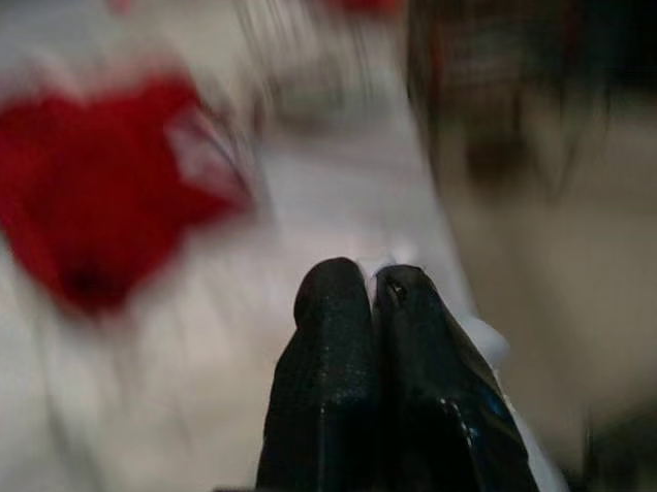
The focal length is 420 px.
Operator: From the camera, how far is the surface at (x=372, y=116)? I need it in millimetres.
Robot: 356 millimetres
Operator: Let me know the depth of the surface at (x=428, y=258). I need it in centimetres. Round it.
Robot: 26 centimetres
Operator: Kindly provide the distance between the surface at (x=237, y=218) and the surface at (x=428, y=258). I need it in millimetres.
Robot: 140 millimetres
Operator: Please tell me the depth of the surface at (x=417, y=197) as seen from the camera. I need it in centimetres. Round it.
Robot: 30 centimetres
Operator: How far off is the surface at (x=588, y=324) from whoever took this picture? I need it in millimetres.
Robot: 889 millimetres
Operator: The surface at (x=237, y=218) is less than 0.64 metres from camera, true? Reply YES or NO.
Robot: YES
